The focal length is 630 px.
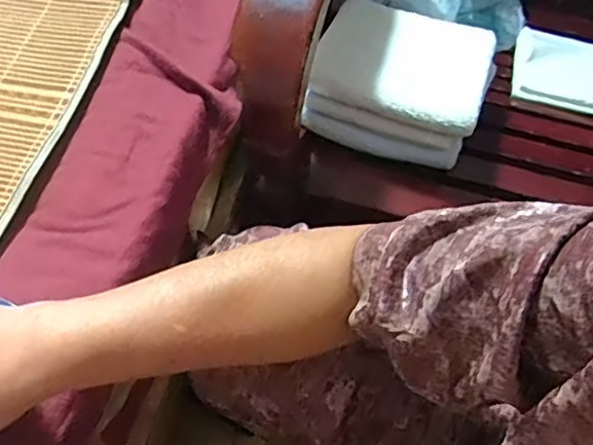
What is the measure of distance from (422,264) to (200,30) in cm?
39.8

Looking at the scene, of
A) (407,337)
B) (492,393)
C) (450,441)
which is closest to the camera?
(492,393)

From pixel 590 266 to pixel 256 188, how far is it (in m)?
0.50

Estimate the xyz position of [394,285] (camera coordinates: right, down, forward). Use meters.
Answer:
(0.057, 0.036, 0.366)

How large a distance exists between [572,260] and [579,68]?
2.395 ft

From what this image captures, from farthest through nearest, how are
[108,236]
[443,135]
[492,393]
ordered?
1. [443,135]
2. [108,236]
3. [492,393]

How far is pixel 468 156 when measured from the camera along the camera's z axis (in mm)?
739

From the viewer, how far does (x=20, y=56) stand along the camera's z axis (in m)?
0.62

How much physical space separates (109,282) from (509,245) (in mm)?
318

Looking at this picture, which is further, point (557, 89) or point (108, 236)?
point (557, 89)

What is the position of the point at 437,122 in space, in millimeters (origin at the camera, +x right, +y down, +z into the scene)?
(149, -106, 670)

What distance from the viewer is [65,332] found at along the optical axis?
14.68 inches

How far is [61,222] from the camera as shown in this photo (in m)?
0.52

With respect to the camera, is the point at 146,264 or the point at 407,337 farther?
the point at 146,264

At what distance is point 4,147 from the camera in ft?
1.81

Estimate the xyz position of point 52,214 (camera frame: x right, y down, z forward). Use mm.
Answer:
(-206, -7, 525)

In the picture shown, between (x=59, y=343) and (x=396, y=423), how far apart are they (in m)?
0.25

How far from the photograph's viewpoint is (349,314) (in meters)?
0.40

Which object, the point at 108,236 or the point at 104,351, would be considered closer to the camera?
the point at 104,351

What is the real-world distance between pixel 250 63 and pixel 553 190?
0.40m

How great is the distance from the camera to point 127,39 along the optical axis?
2.064 ft

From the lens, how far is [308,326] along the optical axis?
401 mm

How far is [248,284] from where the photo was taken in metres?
0.39
